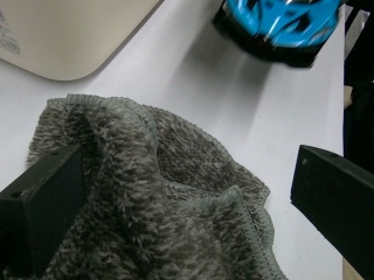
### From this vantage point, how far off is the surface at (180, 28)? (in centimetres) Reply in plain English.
The surface at (180, 28) has a depth from the camera of 23 cm.

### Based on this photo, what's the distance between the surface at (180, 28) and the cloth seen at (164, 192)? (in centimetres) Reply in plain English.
The actual distance between the surface at (180, 28) and the cloth seen at (164, 192) is close to 19 cm.

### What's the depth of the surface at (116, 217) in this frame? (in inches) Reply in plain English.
Relative to the camera, the surface at (116, 217) sits at a depth of 4 in.

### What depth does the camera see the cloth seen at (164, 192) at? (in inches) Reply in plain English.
The camera sees the cloth seen at (164, 192) at a depth of 4 in.

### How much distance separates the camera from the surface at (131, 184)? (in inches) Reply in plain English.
From the viewpoint of this photo, the surface at (131, 184) is 3 in away.

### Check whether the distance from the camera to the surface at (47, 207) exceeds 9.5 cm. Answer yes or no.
No

